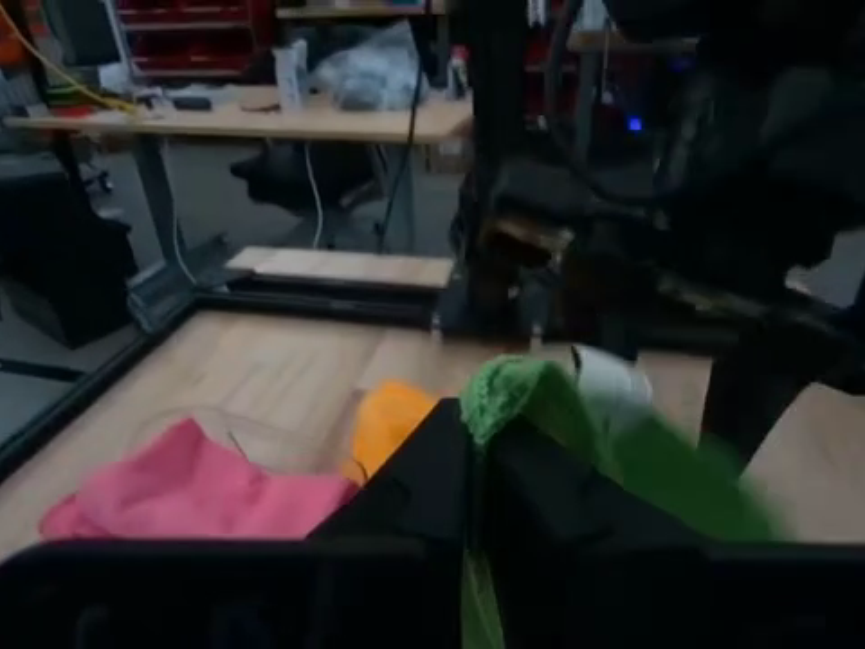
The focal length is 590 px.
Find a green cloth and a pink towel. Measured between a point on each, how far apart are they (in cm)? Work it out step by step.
Green cloth: at (516, 377), depth ≈ 9.7 cm
Pink towel: at (188, 489), depth ≈ 32.4 cm
Gap across the image ≈ 16.8 cm
Depth gap = 32.4 − 9.7 = 22.7 cm
Straight-line distance = √(gap across the image² + depth gap²) = √(16.8² + 22.7²) = 28.2 cm
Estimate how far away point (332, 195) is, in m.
2.386
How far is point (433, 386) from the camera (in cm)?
57.0
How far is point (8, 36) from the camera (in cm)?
214.9
